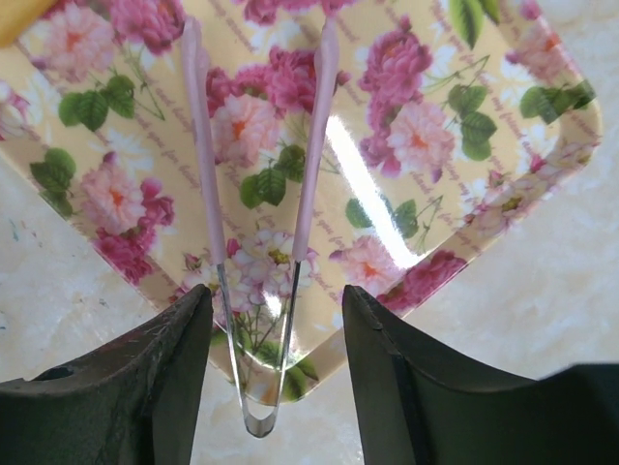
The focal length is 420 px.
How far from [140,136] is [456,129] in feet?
0.483

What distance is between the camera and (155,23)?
0.178 m

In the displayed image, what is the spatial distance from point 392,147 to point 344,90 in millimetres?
34

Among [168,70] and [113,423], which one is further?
[168,70]

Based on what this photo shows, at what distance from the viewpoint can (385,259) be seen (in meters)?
0.209

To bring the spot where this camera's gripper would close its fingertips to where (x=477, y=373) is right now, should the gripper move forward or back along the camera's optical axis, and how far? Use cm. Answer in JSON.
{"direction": "back", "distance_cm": 7.4}

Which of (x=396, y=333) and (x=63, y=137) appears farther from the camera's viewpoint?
(x=63, y=137)

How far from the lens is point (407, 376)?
7.7cm

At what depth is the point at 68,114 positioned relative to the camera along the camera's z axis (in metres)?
0.183

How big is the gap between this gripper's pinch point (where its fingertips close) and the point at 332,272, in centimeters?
6.3

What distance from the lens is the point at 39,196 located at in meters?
0.192

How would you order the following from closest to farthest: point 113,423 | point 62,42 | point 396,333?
1. point 113,423
2. point 396,333
3. point 62,42

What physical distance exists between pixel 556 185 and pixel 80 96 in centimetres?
21.9

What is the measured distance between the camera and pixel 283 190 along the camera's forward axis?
19.7 centimetres

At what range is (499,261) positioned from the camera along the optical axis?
219mm

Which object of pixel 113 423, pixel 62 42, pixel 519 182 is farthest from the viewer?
pixel 519 182

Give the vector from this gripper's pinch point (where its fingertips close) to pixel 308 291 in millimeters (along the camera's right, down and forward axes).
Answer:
(10, 8, 60)

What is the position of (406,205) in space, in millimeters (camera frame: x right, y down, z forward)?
(47, -13, 205)

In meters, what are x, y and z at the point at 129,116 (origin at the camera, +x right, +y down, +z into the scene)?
(-0.081, -0.052, 0.185)

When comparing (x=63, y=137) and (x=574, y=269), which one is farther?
(x=574, y=269)

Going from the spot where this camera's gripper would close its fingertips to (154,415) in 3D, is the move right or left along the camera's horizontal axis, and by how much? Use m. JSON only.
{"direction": "left", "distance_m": 0.020}

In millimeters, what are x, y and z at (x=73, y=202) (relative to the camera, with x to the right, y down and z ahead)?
(-107, -13, 183)

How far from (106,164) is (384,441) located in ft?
0.543

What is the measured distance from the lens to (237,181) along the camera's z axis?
0.194 meters

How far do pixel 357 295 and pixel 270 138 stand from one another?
9.3 centimetres

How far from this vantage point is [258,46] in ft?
0.603

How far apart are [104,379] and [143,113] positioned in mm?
146
